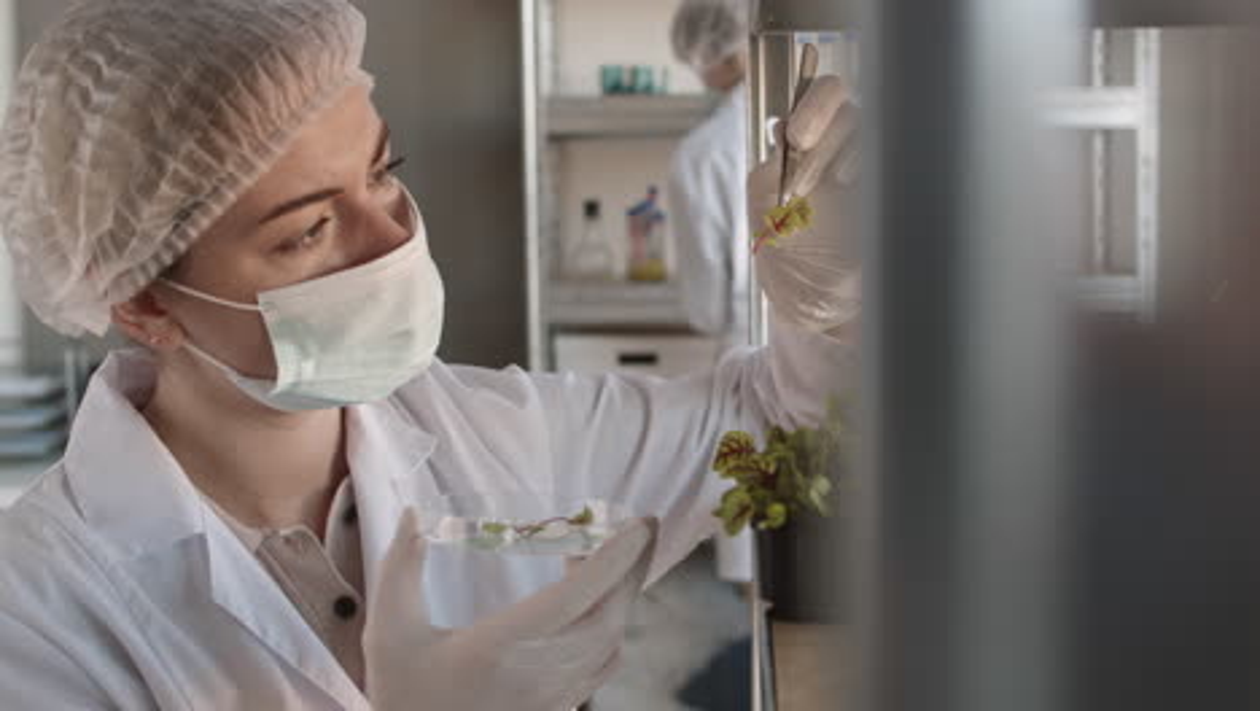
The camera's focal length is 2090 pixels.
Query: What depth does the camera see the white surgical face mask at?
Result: 1.24 m
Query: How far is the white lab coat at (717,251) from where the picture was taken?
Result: 3.19 m
